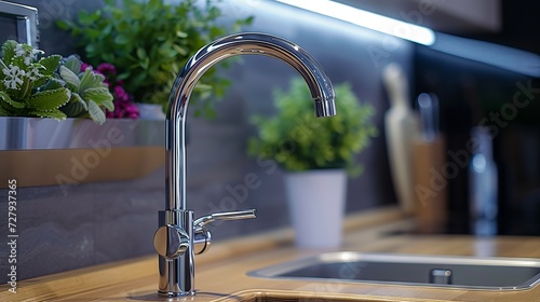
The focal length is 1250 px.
Lengthwise, the potted green plant at 314,158 comes in at around 1 ft.
Tip to tip, the chrome kitchen faucet measures about 1 ft.
The z-distance from the camera to the faucet lever handle at 224,217 is 5 ft.
From the camera's viewpoint, the closer of the potted green plant at 314,158 and the flowering plant with purple flowers at 117,93 is the flowering plant with purple flowers.
